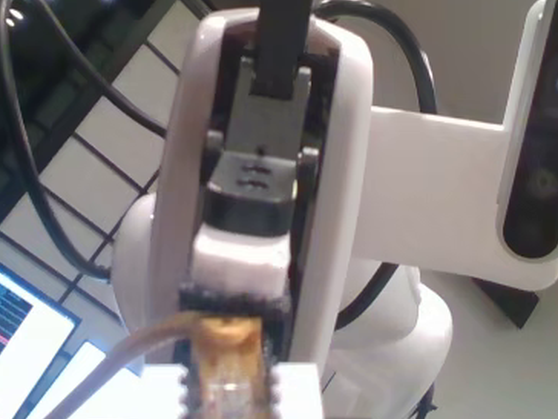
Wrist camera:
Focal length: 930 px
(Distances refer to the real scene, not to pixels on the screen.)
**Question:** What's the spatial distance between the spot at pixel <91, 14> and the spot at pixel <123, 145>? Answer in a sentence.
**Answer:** The spot at pixel <91, 14> and the spot at pixel <123, 145> are 1.7 ft apart.

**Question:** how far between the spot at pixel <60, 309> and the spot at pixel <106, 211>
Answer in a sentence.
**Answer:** Going straight from the spot at pixel <60, 309> to the spot at pixel <106, 211> covers 3.2 ft.

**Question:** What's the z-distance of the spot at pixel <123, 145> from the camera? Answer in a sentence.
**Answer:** The camera is separated from the spot at pixel <123, 145> by 10.4 ft.

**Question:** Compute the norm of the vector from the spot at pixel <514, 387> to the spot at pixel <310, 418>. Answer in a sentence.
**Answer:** The Euclidean distance from the spot at pixel <514, 387> to the spot at pixel <310, 418> measures 11.2 ft.

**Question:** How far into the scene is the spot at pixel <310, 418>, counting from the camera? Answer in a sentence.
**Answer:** The z-distance from the camera to the spot at pixel <310, 418> is 0.4 ft.

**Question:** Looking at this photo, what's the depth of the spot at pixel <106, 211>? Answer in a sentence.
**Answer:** As far as I can tell, the spot at pixel <106, 211> is 10.4 ft from the camera.

